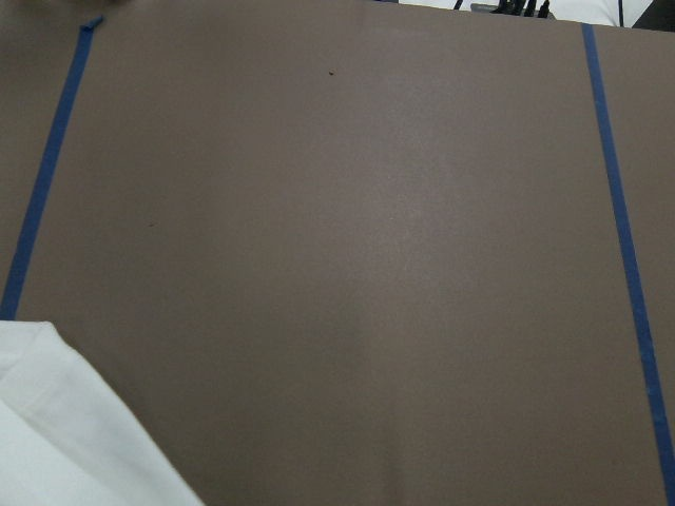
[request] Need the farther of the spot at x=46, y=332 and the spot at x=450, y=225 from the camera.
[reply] spot at x=450, y=225
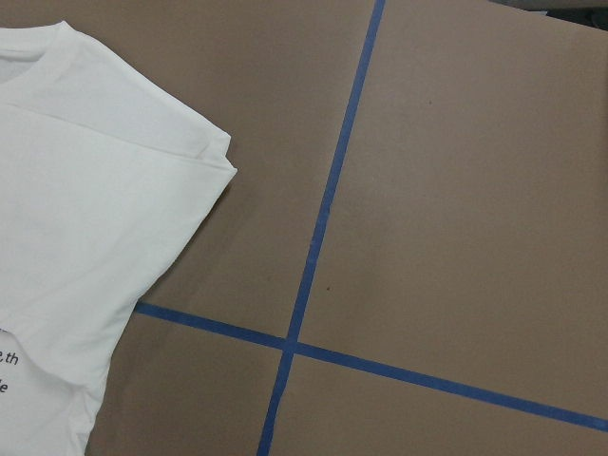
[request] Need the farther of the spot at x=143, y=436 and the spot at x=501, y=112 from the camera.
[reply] spot at x=501, y=112
